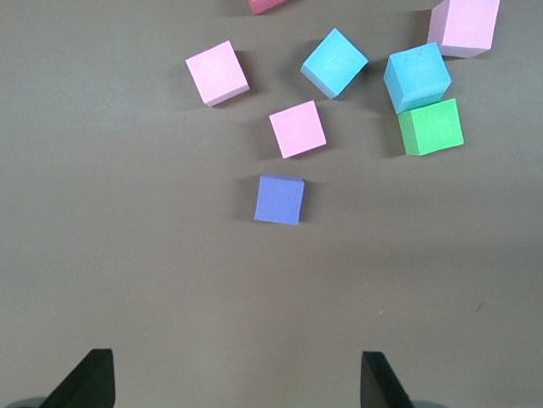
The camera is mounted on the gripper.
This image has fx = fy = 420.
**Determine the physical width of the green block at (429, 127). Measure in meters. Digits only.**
0.073

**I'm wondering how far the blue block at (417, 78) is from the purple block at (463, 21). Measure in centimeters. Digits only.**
8.9

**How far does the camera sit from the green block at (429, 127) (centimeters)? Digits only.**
54.9

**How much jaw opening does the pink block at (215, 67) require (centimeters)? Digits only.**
6.2

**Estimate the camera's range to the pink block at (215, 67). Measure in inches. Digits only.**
21.5

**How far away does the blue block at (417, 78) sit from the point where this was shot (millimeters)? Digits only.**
539

